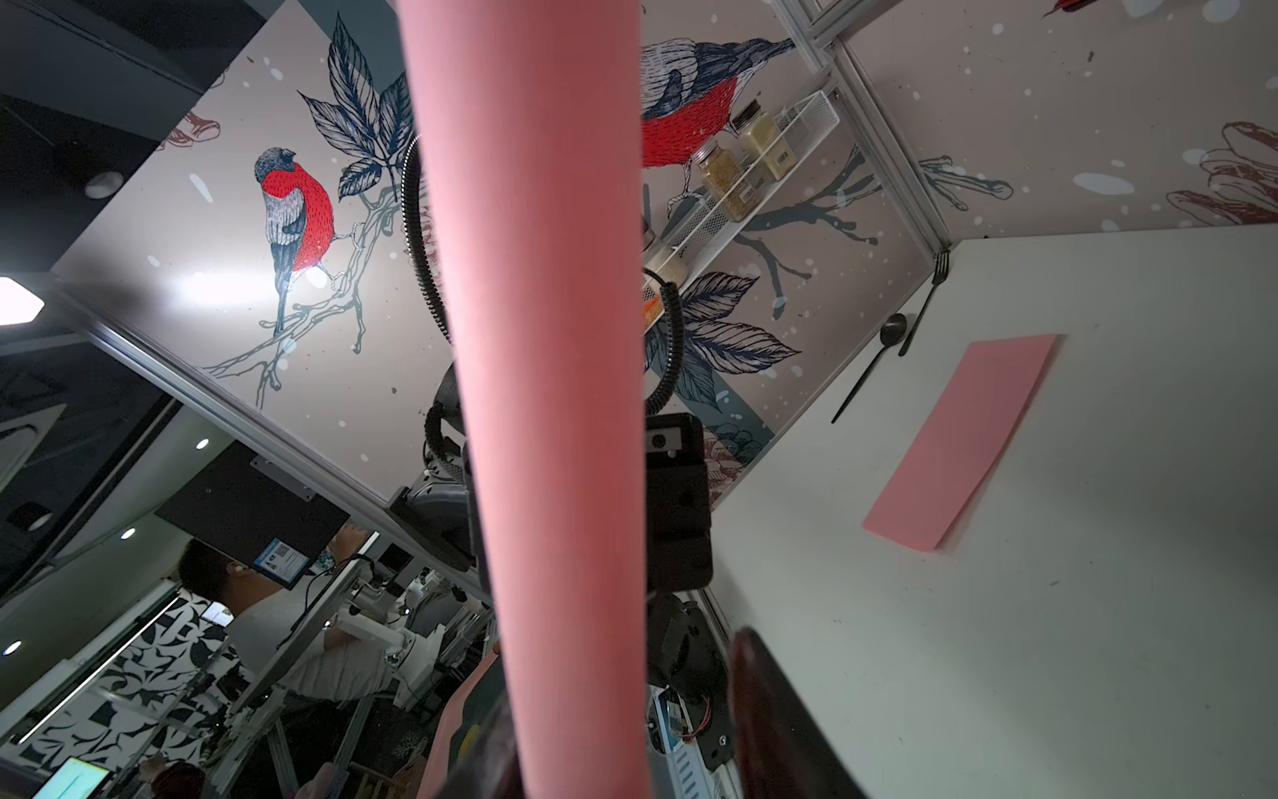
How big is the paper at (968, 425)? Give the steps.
Physical size ~ 30.1 cm
Endpoints: (898, 542), (1021, 338)
Size in the image = sqrt((1021 - 898)**2 + (542 - 338)**2) = 238 px
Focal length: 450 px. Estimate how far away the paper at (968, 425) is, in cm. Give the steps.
Depth = focal length * physical size / size in the image = 450 * 30.1 / 238 = 56.9 cm
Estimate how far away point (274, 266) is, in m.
0.65
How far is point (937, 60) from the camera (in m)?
0.64
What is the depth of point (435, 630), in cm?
135.0
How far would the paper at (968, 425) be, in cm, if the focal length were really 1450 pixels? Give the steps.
Depth = focal length * physical size / size in the image = 1450 * 30.1 / 238 = 183.4 cm
